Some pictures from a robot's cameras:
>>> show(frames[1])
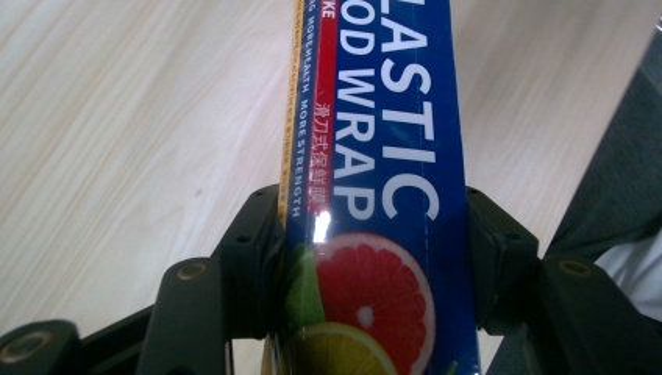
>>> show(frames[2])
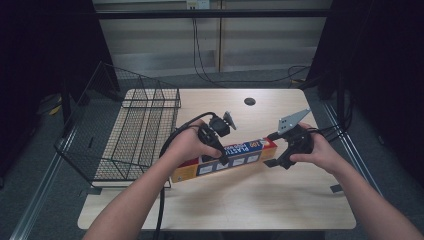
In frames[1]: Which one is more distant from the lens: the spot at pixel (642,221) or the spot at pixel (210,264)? The spot at pixel (642,221) is deeper.
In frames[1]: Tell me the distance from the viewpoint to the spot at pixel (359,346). About 7.2 cm from the camera.
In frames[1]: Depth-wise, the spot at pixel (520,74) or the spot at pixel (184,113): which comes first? The nearer one is the spot at pixel (184,113).
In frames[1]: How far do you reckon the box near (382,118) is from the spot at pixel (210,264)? Best guess: 5.7 cm.
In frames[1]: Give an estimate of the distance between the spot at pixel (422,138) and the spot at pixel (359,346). Just about 5.4 cm.
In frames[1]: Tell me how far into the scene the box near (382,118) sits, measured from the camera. That's 9.1 cm.
